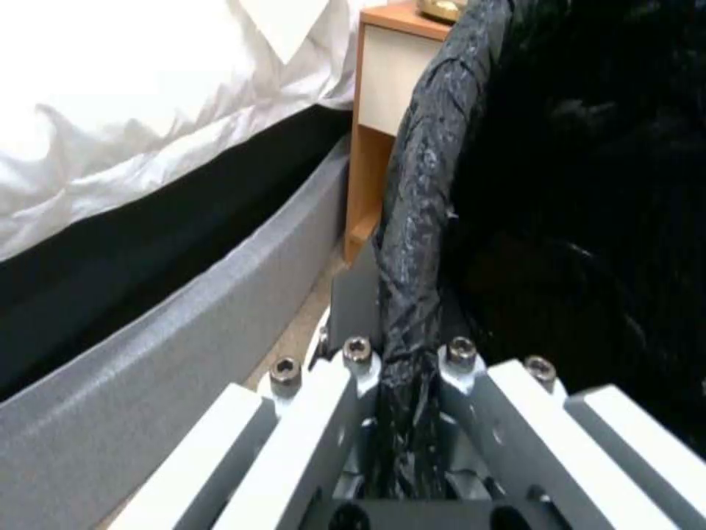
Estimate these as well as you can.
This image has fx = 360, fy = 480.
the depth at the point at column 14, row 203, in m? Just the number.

0.304

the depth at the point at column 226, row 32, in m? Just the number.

0.443

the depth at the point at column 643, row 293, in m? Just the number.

0.205

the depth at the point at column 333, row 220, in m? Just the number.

0.860

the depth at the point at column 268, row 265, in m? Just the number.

0.612

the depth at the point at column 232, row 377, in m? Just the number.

0.621

